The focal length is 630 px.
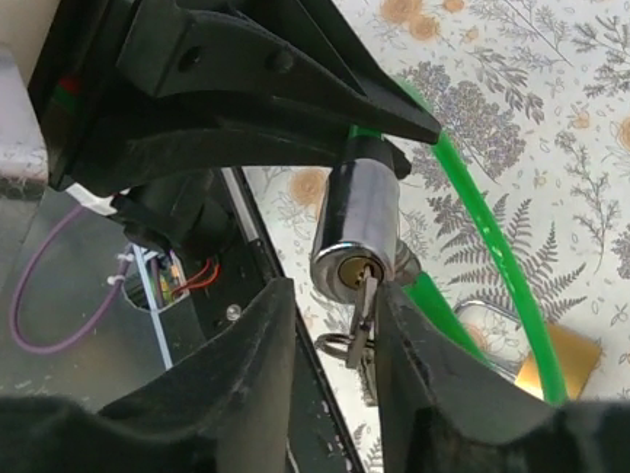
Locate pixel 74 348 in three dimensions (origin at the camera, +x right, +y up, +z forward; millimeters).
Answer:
(-239, -111, 639)

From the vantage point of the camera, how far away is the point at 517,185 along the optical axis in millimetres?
542

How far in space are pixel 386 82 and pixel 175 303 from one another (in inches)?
17.46

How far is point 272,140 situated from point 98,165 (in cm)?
5.5

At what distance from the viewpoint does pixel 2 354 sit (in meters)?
0.671

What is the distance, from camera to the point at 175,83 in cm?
14.6

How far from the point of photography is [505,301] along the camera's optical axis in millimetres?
510

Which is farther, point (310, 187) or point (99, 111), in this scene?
point (310, 187)

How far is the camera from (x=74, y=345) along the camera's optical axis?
64.1cm

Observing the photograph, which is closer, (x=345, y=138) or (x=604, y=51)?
(x=345, y=138)

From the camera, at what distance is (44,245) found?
0.705 meters

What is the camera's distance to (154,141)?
15.9cm

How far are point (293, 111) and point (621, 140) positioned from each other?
42.9cm

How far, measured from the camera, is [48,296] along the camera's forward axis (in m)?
0.677

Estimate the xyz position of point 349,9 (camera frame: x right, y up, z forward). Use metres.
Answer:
(0.039, 0.248, 0.678)

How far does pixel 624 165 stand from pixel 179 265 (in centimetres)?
41.9

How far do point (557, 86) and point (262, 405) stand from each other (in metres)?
0.549

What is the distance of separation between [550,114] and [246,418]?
1.783 feet

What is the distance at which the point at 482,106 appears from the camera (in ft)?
1.903

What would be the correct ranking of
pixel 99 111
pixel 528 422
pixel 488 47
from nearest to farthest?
1. pixel 528 422
2. pixel 99 111
3. pixel 488 47

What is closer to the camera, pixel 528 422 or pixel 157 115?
pixel 528 422

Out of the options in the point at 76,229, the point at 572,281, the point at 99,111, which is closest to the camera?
the point at 99,111

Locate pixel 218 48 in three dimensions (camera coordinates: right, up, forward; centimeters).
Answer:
(-2.3, 4.5, 15.0)
